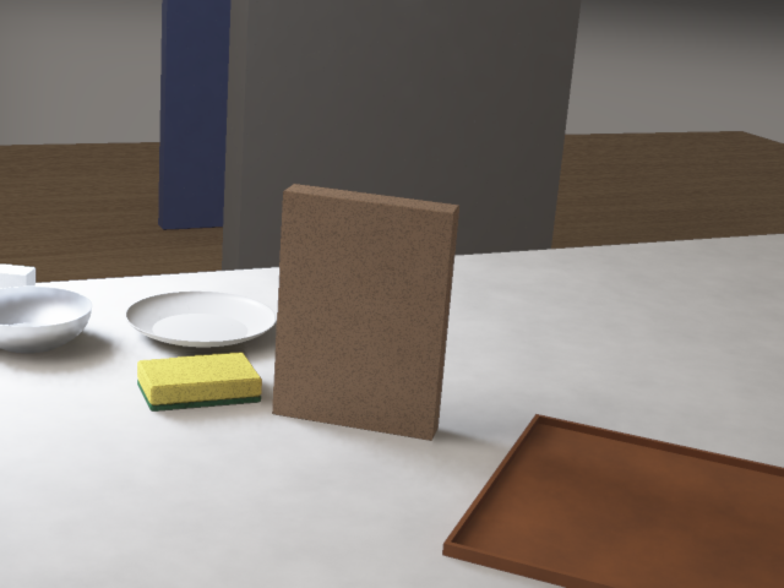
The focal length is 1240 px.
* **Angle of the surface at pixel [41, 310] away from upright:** 41 degrees
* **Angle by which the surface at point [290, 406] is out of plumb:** 0 degrees
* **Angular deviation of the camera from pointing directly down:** 72 degrees
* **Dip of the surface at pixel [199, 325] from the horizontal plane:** 0 degrees
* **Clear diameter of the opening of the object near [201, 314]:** 0.153 meters
